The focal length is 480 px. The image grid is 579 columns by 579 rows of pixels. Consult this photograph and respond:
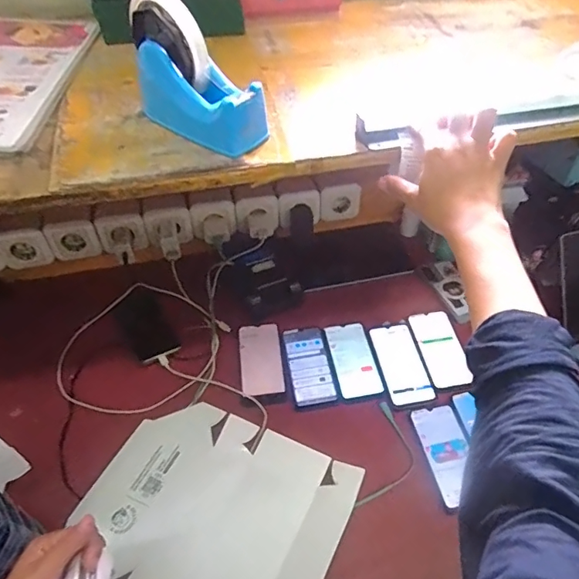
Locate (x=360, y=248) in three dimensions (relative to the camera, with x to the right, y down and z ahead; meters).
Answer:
(0.156, -0.087, 1.063)

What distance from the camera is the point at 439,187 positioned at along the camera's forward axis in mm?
424

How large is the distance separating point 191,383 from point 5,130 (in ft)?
1.43

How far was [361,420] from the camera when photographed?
747mm

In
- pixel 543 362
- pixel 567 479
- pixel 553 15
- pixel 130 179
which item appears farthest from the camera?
pixel 553 15

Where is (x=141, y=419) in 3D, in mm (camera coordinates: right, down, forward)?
(-230, 205, 765)

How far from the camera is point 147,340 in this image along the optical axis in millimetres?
873

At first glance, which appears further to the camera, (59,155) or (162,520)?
(162,520)

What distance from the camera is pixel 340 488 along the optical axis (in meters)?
0.66

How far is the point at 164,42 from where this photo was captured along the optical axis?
19.27 inches

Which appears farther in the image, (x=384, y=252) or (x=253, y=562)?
(x=384, y=252)

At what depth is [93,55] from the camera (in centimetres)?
65.4

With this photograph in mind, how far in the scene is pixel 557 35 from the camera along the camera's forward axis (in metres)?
0.68

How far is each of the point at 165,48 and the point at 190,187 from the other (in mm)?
131

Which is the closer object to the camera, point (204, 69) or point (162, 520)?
point (204, 69)

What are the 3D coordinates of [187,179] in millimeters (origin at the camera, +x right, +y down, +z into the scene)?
(-96, -103, 482)

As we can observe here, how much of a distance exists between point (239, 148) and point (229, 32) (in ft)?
0.92

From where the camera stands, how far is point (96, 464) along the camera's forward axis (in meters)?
0.71

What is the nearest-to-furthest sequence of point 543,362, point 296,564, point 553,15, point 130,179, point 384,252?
point 543,362, point 130,179, point 296,564, point 553,15, point 384,252

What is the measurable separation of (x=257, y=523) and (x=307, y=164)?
0.48 metres

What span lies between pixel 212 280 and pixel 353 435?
1.229 ft

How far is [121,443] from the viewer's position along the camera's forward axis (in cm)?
73.7

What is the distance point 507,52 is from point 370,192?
36.8 cm
